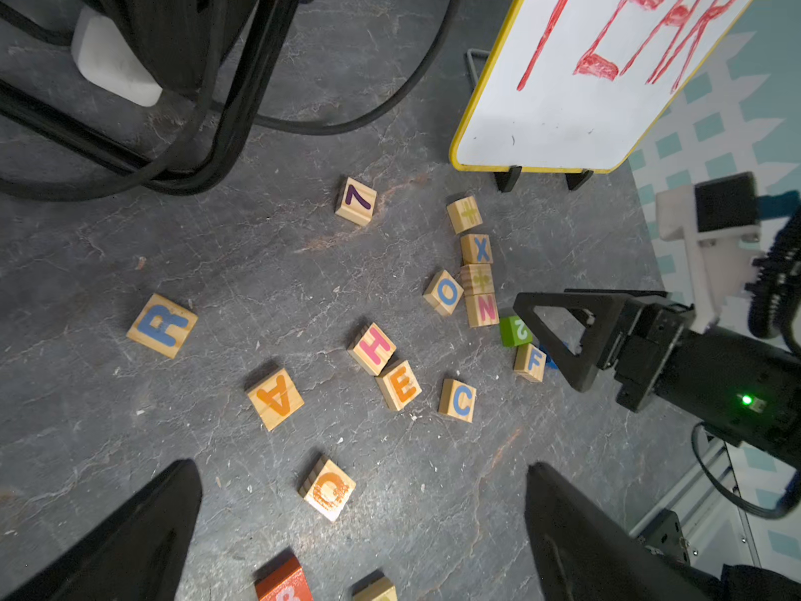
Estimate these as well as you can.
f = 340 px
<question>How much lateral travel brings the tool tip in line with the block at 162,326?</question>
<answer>Left 0.123 m</answer>
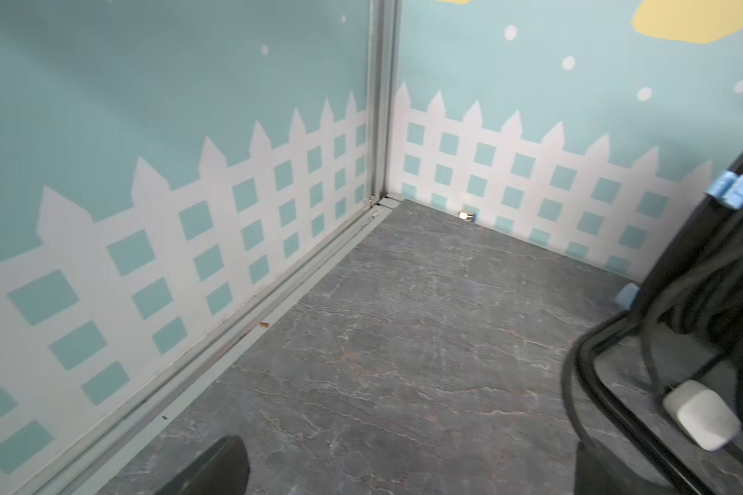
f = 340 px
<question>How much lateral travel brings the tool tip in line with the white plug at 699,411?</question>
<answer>Right 0.248 m</answer>
